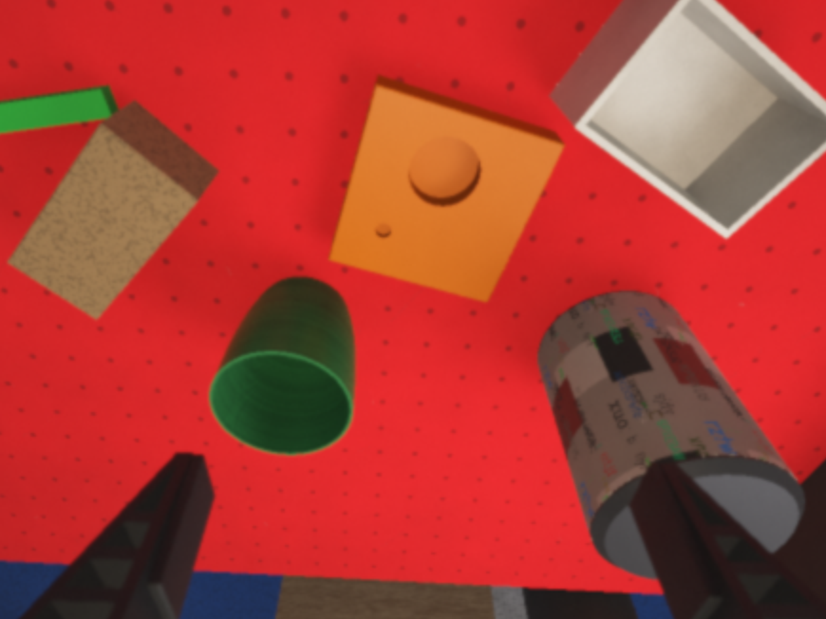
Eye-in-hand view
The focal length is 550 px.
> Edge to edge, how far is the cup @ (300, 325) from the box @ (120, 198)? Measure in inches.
~1.8 inches
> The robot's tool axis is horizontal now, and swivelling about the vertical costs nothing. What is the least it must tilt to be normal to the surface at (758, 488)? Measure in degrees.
~89 deg
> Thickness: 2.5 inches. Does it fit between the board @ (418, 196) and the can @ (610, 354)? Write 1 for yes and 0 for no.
0
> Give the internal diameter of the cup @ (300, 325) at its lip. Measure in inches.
~2.3 inches
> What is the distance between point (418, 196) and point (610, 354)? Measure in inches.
~4.2 inches
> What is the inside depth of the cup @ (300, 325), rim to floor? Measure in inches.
~2.3 inches
